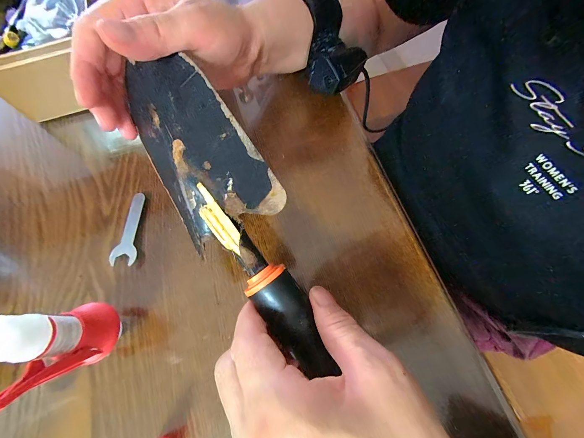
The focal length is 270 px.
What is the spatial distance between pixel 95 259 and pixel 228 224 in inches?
6.43

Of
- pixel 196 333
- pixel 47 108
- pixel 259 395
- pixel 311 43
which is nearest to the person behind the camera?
pixel 259 395

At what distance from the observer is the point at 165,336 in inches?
8.56

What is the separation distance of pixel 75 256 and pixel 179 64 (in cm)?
19.5

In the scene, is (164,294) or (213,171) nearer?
(213,171)

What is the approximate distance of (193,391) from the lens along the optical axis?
20.0 centimetres

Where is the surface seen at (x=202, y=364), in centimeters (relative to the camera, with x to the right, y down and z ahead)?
(-7.0, 11.3, 20.7)

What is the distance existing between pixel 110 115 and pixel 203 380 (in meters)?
0.201

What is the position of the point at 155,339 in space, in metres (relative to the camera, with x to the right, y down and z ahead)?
(-0.110, 0.098, 0.217)

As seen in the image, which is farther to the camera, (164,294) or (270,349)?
(164,294)

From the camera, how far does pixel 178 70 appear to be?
166mm

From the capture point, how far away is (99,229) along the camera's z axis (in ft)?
0.820

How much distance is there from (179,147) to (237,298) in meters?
0.129

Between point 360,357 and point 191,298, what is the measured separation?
15.6 centimetres

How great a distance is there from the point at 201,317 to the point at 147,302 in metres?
0.048

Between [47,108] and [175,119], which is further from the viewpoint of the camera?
[47,108]

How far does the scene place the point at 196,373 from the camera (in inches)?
8.08

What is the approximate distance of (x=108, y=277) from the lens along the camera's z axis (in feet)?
0.765

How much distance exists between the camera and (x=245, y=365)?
125 millimetres

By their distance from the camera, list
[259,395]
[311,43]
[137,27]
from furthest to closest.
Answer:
[311,43], [137,27], [259,395]

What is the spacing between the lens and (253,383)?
0.117 meters

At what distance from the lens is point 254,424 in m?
0.106

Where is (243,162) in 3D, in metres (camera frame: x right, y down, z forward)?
(-0.029, -0.033, 0.158)
